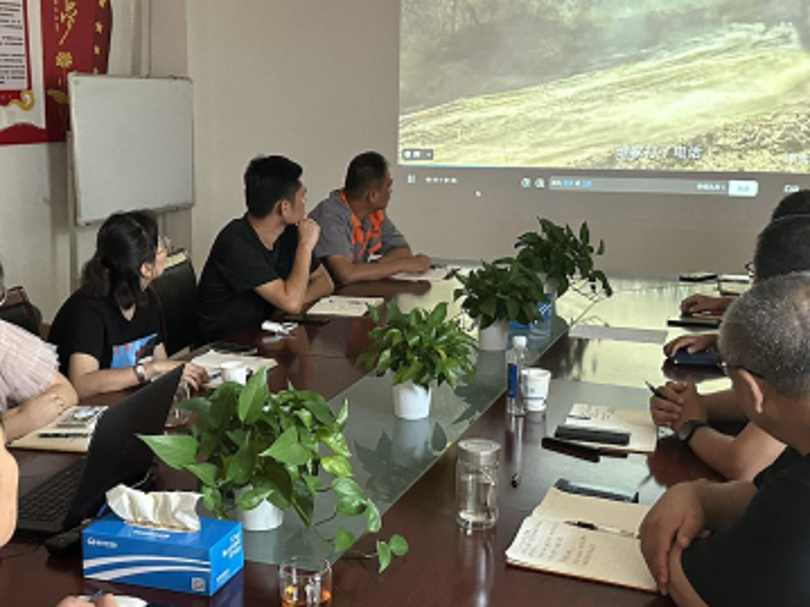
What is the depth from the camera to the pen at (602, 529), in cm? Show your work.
Edge pixels: (566, 522), (638, 535)
Actual size across the view ≈ 12.7 cm
Size in pixels = √((638 − 566)² + (535 − 522)²) = 73 px
Focal length ≈ 1070 px
Depth = focal length × actual size / size in pixels = 1070 × 12.7 / 73 = 186.2 cm
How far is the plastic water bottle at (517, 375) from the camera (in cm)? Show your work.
Edge pixels: (516, 334), (516, 416)
Actual size across the view ≈ 20.0 cm
Size in pixels = 416 − 334 = 82 px
Depth = focal length × actual size / size in pixels = 1070 × 20.0 / 82 = 261.0 cm
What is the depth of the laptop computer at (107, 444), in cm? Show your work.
Edge pixels: (180, 368), (20, 533)
Actual size across the view ≈ 40.7 cm
Size in pixels = √((180 − 20)² + (533 − 368)²) = 230 px
Depth = focal length × actual size / size in pixels = 1070 × 40.7 / 230 = 189.3 cm
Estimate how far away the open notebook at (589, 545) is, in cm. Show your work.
Edge pixels: (505, 554), (654, 583)
Actual size across the view ≈ 25.9 cm
Size in pixels = √((654 − 505)² + (583 − 554)²) = 152 px
Depth = focal length × actual size / size in pixels = 1070 × 25.9 / 152 = 182.3 cm
